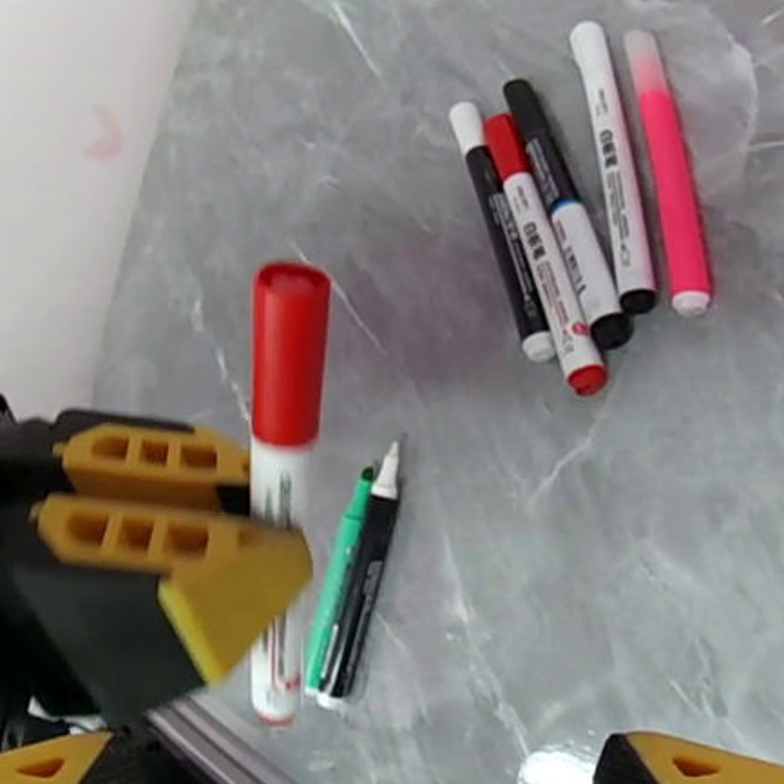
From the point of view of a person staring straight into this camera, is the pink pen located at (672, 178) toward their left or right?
left
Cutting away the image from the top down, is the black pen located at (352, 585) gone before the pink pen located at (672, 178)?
no
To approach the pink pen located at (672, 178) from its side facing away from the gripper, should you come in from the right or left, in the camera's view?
right
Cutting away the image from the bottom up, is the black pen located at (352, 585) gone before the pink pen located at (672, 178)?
yes
